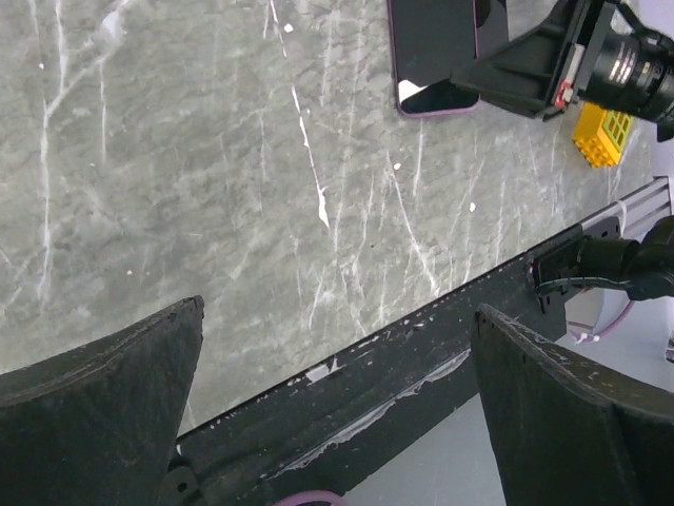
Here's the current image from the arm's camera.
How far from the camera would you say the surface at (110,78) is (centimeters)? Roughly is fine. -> ~28 centimeters
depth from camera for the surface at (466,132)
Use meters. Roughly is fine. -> ~0.45 meters
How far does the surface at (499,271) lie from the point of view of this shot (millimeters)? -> ~487 millimeters
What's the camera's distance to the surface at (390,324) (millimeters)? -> ~409 millimeters
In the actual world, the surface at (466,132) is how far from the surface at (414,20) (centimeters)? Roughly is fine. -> ~11 centimeters
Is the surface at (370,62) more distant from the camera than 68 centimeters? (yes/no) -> no
